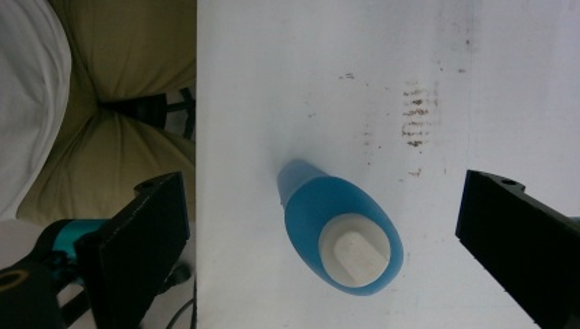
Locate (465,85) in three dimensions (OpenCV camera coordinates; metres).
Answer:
(0.196, -0.087, 0.329)

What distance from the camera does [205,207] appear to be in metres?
0.319

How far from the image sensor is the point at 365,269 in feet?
0.425

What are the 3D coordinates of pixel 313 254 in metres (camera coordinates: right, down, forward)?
(0.013, 0.046, 0.153)

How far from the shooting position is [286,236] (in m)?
0.326

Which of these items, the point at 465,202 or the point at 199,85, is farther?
the point at 199,85

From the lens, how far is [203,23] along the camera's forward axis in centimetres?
31.0

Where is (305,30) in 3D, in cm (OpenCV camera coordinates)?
(1.7, -14.2, 31.6)

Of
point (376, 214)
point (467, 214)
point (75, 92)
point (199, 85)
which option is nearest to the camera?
point (467, 214)

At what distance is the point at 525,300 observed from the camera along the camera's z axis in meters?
0.074

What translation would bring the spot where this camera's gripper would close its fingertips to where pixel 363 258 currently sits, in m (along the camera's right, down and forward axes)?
(0.023, 0.034, 0.016)

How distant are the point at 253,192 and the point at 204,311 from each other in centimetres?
14.2

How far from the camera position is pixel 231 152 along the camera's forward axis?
1.044 feet

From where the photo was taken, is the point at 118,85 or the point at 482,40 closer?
the point at 482,40

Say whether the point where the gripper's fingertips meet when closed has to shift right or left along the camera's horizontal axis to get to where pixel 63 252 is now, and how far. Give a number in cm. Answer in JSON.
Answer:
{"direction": "left", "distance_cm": 5.9}

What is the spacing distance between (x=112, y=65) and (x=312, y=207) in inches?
16.18

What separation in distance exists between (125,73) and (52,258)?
448mm

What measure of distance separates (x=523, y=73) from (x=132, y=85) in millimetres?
520

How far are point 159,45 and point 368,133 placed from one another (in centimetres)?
32.4

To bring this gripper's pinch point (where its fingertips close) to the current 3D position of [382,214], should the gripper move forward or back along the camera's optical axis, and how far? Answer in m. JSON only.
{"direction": "forward", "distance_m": 0.051}

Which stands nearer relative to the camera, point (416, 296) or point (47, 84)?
point (416, 296)

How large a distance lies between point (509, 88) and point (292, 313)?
351 mm

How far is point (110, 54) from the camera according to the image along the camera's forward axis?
0.416m

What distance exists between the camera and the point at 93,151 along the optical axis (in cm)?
42.3

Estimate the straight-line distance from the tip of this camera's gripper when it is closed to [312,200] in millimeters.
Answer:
50

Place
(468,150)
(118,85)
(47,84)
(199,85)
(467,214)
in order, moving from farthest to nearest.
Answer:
(118,85)
(47,84)
(468,150)
(199,85)
(467,214)

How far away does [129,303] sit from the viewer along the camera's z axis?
0.067 m
